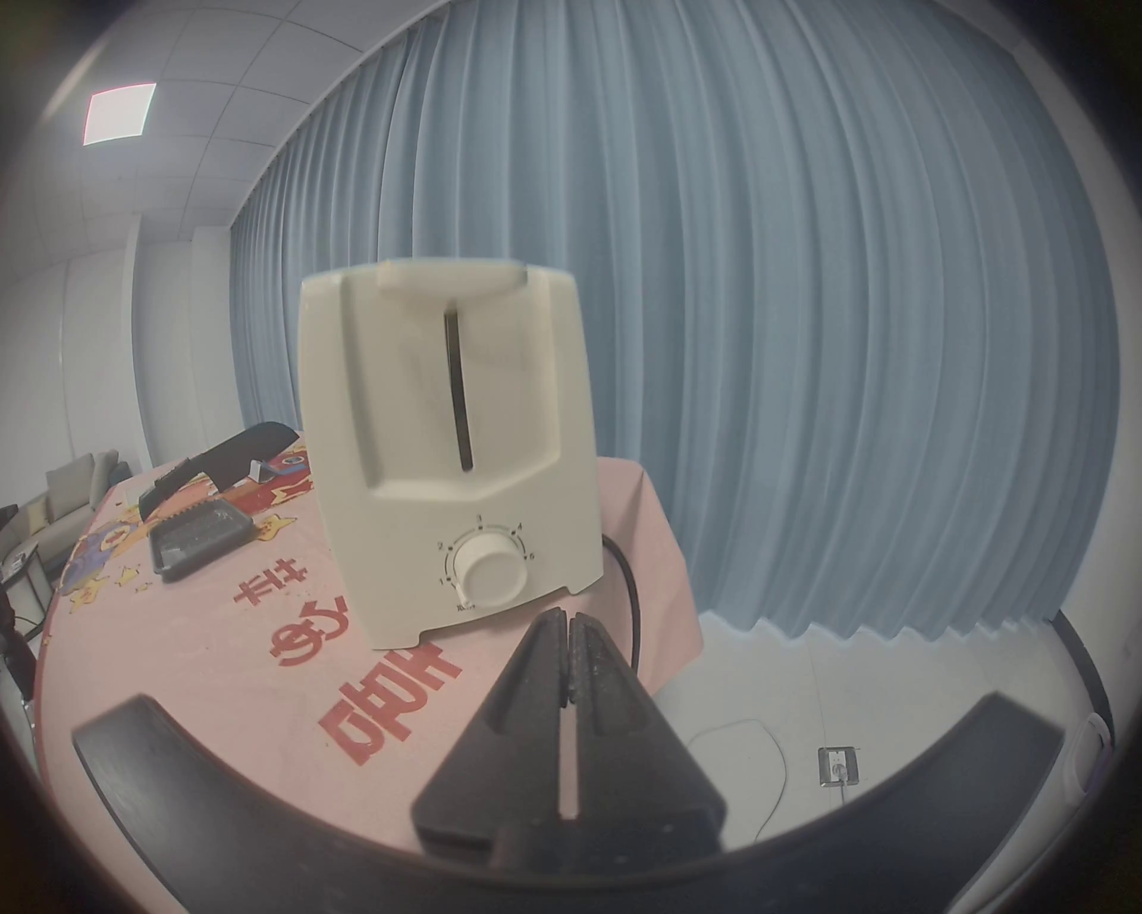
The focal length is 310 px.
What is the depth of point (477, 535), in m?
0.120
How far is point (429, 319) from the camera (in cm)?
10.0
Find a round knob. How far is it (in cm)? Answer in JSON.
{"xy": [492, 569], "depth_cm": 11.7}
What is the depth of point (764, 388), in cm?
69.8
